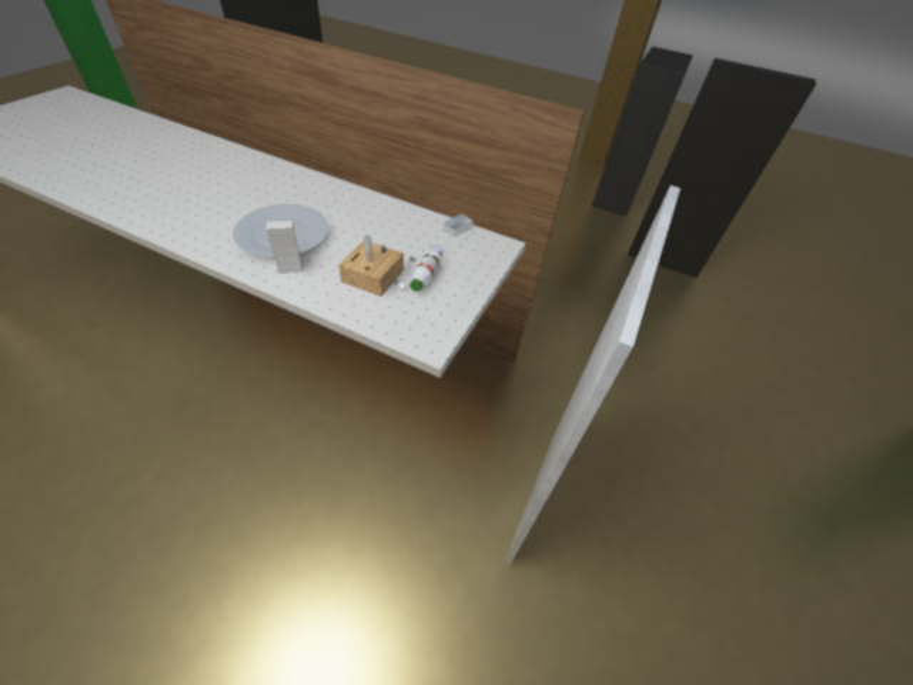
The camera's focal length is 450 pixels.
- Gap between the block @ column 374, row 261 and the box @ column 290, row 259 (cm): 10.0 cm
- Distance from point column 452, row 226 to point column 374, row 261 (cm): 31.1 cm
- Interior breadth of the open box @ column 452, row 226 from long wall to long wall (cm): 4.2 cm
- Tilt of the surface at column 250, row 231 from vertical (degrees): 76°
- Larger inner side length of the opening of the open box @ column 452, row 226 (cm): 6.8 cm
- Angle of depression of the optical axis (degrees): 48°
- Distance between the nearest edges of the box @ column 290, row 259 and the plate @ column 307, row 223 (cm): 1.9 cm
